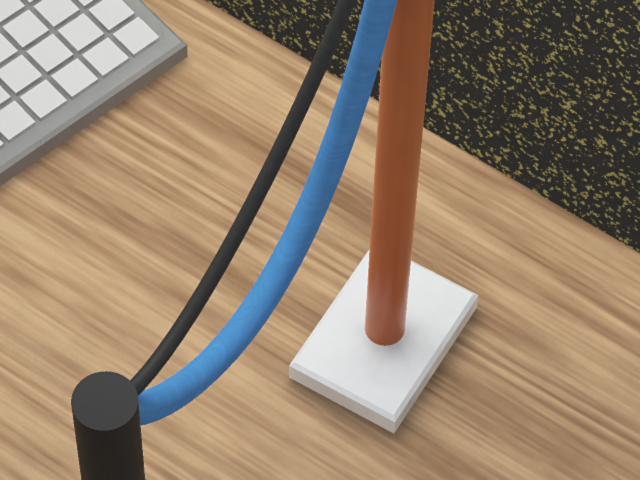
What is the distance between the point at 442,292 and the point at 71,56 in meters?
0.218

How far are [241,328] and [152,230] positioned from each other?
0.267m

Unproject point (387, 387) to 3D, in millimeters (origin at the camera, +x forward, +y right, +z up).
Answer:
(1198, 30, -66)

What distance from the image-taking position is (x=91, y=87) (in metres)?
1.281

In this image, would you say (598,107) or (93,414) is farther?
(598,107)

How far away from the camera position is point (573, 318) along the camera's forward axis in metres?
1.235

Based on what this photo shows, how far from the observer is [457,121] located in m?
1.635

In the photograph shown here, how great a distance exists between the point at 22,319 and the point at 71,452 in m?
0.073

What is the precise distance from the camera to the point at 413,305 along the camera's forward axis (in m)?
1.220

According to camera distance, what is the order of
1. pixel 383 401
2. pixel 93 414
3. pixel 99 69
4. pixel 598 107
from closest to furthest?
1. pixel 93 414
2. pixel 383 401
3. pixel 99 69
4. pixel 598 107

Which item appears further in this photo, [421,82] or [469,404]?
[469,404]

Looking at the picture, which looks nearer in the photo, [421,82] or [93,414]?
[93,414]

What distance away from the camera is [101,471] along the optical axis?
91.5cm

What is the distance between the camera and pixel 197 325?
4.036 feet

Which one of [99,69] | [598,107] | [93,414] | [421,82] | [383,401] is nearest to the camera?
[93,414]

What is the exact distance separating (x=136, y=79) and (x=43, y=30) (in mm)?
52

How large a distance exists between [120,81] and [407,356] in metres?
0.202

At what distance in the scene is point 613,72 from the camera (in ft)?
4.907

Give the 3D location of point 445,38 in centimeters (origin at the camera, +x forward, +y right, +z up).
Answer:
(157.4, 7.4, 11.9)

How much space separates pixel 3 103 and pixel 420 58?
1.040 ft

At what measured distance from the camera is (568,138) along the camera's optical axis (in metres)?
1.574

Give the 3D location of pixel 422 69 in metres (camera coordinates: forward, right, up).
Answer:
(1.027, 0.039, 0.066)

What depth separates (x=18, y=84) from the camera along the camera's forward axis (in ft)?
4.192
